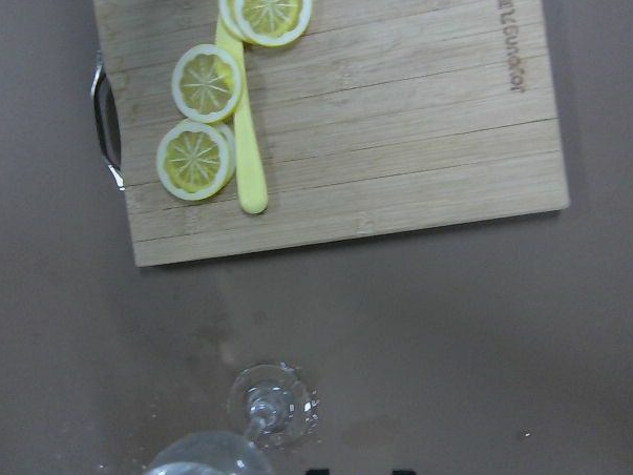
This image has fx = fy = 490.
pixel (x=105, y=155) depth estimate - 403 mm
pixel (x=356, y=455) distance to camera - 387 mm
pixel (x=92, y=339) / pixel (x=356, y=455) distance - 240 mm
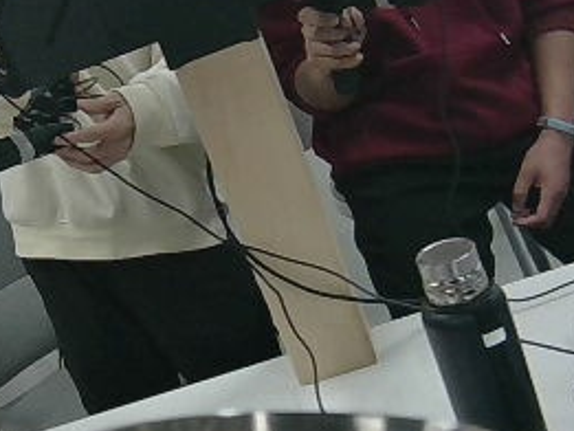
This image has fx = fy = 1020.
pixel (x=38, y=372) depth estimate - 2318 mm
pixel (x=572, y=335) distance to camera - 1094 mm
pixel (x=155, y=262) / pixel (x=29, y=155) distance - 449 mm
